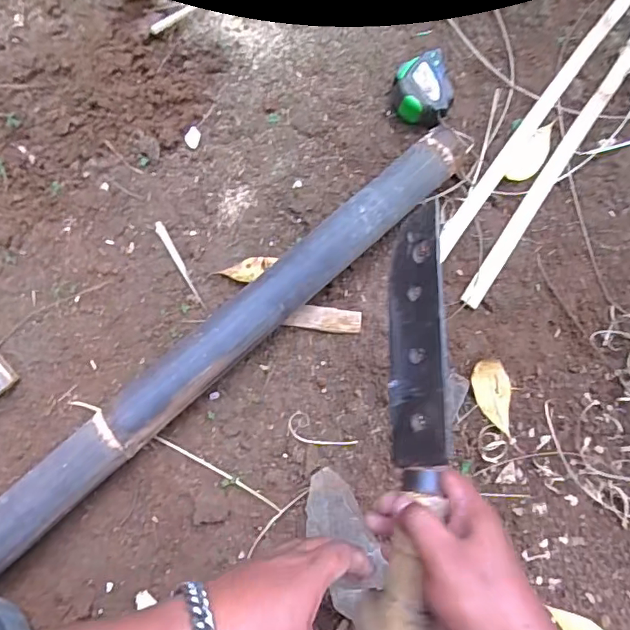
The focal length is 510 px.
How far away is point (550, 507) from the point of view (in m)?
0.555

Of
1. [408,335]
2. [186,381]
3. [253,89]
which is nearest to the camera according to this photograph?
[408,335]

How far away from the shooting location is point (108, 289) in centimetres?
57.0

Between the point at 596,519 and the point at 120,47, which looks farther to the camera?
the point at 120,47

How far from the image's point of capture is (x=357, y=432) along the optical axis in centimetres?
55.9

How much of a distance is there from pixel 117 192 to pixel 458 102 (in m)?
0.420

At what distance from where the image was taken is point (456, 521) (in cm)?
34.5

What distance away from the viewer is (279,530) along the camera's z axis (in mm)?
541

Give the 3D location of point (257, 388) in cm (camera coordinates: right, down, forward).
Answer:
(-6.3, 8.0, 55.8)

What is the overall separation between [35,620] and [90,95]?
0.574 metres

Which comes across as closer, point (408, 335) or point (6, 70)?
point (408, 335)

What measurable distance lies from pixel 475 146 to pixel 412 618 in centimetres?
50.3

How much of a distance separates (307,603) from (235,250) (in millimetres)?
376

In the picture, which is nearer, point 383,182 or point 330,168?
point 383,182

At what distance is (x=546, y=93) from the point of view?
0.626m

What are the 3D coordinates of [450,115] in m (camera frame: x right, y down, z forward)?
(0.164, -0.240, 0.620)

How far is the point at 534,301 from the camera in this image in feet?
1.928

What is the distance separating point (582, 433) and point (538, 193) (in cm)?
27.7

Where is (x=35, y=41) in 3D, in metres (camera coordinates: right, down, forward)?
(-0.329, -0.321, 0.605)

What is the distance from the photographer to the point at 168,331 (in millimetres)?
563

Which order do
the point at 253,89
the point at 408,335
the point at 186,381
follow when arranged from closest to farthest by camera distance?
the point at 408,335 → the point at 186,381 → the point at 253,89

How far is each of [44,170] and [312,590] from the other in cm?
52.7

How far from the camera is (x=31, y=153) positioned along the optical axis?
0.590 meters
